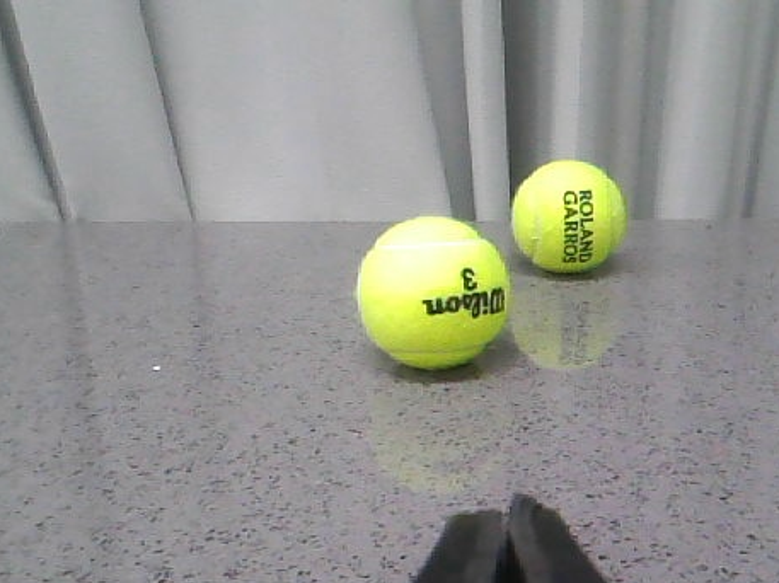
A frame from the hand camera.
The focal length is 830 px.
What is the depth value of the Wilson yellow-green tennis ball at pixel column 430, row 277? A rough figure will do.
approx. 35 centimetres
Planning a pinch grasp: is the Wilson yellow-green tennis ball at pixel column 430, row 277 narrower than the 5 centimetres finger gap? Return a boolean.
false
